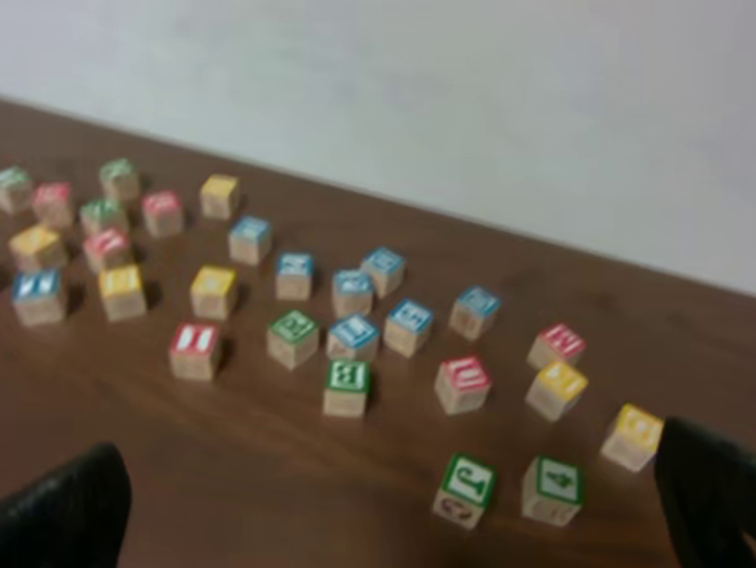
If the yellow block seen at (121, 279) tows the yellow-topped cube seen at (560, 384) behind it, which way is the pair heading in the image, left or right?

left

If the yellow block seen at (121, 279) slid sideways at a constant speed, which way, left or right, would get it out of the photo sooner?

left

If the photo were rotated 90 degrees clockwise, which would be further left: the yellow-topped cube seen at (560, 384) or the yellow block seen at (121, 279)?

the yellow-topped cube

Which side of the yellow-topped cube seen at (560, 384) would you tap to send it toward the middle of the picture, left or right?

right

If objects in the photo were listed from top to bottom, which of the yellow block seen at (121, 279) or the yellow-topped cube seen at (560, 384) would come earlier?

the yellow block

